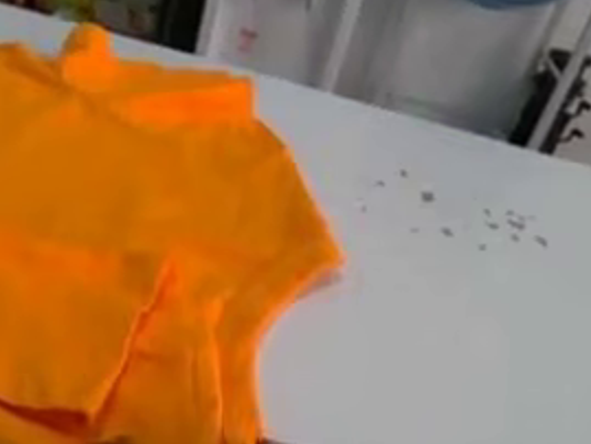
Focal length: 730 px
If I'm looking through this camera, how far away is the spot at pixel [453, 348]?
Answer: About 0.334 meters.
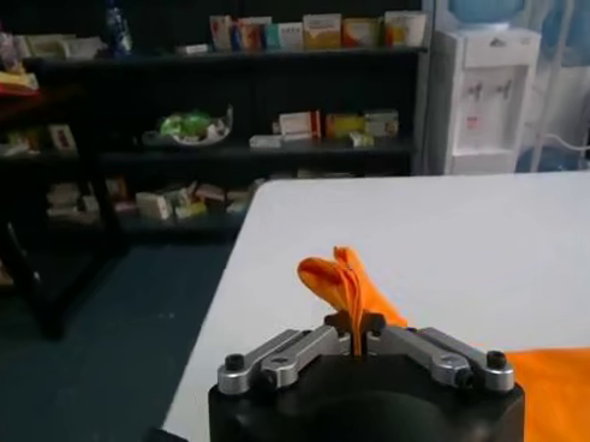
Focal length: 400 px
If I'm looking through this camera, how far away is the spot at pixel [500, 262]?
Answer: About 0.404 meters.
